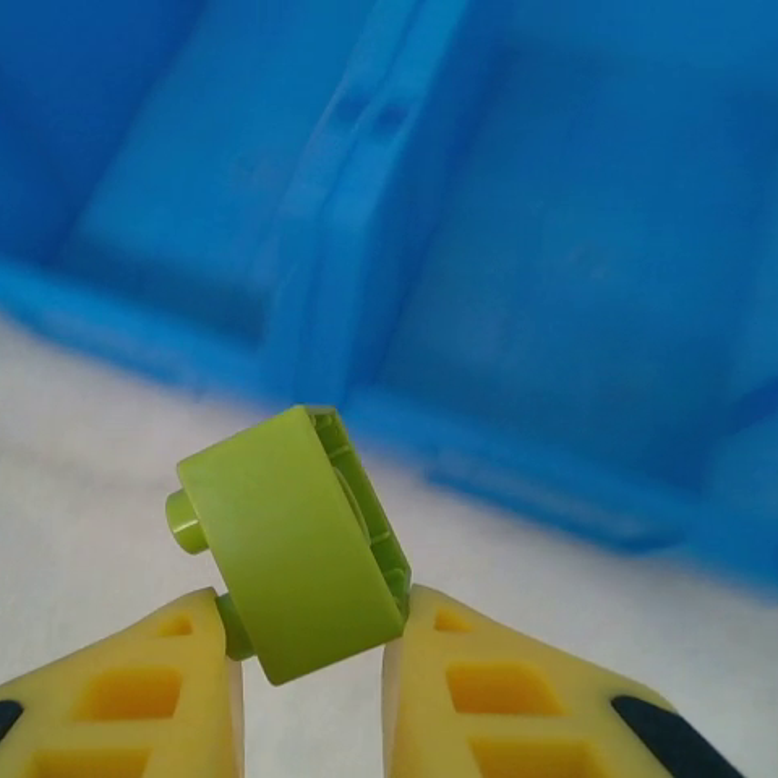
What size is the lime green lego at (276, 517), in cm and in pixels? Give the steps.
True size ≈ 3.2 cm
Opposite edges: (238, 435), (341, 659)
Size in pixels = √((341 − 238)² + (659 − 435)²) = 247 px
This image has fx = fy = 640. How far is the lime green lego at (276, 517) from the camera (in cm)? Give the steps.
Distance = focal length × true size / size in pixels = 640 × 3.2 / 247 = 8.3 cm
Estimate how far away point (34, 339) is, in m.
0.27
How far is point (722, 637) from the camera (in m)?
0.21
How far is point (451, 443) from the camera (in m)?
0.19
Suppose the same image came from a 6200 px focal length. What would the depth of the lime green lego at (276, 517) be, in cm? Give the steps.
Distance = focal length × true size / size in pixels = 6200 × 3.2 / 247 = 80.3 cm
